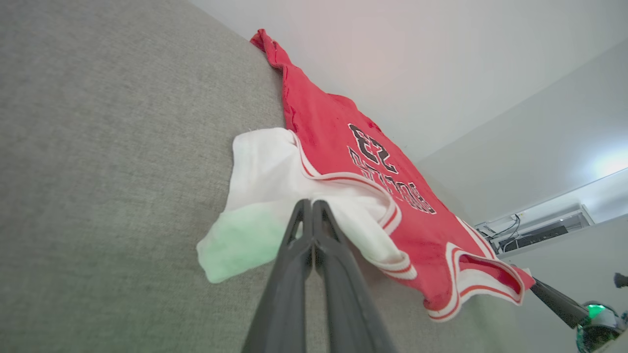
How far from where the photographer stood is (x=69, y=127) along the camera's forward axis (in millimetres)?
123

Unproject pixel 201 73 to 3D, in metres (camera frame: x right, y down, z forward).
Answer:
(-0.094, -0.082, 0.203)

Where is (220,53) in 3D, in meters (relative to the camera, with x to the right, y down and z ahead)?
(-0.090, -0.114, 0.234)

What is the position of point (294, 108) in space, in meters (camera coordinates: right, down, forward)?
(-0.018, -0.064, 0.254)

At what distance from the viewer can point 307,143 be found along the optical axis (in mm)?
232

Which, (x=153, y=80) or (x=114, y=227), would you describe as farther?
(x=153, y=80)

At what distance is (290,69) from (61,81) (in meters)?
0.204

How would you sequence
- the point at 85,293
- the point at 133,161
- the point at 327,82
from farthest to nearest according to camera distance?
the point at 327,82
the point at 133,161
the point at 85,293

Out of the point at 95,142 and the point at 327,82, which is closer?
the point at 95,142

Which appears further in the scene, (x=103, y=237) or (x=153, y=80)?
(x=153, y=80)

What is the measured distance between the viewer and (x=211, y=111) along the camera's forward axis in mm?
188

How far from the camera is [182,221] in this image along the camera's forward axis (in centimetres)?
13.4

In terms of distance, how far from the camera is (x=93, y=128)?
0.130 m

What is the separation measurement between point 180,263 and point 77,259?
0.042 metres

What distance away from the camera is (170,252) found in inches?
4.86

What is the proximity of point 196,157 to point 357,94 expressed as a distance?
0.462m

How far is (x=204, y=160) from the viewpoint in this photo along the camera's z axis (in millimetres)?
162

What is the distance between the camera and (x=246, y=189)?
0.158 metres

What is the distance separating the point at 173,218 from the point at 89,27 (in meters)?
0.153

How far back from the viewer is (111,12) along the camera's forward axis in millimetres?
180

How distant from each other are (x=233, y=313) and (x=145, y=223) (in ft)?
0.217

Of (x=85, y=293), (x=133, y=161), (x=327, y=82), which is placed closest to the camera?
(x=85, y=293)

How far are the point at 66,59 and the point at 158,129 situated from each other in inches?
2.69
